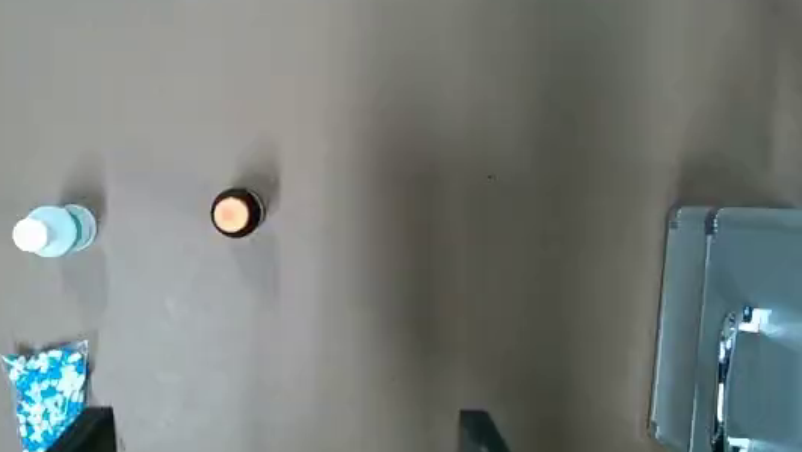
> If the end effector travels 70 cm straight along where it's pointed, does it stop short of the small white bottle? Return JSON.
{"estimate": false}
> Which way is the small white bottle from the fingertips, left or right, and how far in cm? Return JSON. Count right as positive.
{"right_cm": -22.9}
